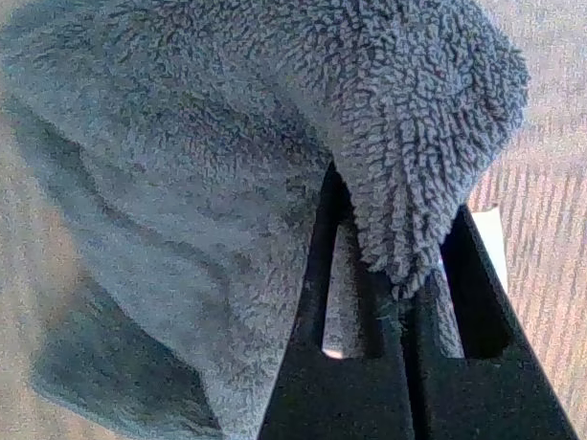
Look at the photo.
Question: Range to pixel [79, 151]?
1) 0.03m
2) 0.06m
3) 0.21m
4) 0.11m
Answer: 3)

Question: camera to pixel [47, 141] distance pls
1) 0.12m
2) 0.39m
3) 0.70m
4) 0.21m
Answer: 4)

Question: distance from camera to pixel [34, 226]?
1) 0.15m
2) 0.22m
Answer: 2)

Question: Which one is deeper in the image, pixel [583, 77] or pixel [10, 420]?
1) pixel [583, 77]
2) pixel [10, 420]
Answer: 2)

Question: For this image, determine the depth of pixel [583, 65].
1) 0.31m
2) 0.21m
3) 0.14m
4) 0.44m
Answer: 2)

